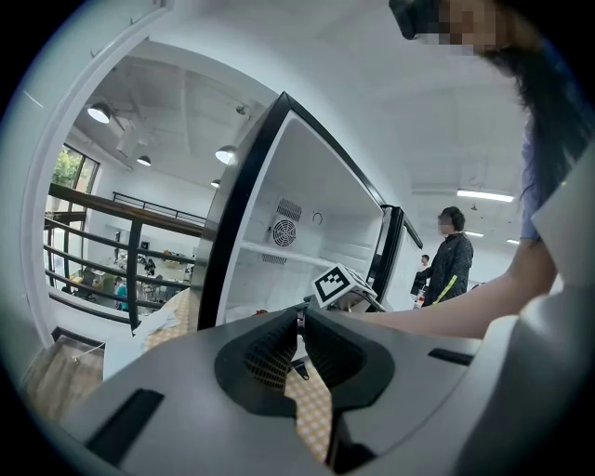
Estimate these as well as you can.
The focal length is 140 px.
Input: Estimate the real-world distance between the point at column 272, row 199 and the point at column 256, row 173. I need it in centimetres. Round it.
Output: Straight line: 25 centimetres.
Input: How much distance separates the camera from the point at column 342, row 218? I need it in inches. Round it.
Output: 19 inches, roughly.
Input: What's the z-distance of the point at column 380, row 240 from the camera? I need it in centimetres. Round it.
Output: The point at column 380, row 240 sits about 39 centimetres away.
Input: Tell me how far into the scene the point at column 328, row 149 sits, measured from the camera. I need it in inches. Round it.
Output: Looks like 8 inches.
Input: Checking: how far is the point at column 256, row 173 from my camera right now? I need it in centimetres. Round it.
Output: That's 15 centimetres.
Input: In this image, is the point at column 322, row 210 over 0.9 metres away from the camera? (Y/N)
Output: N
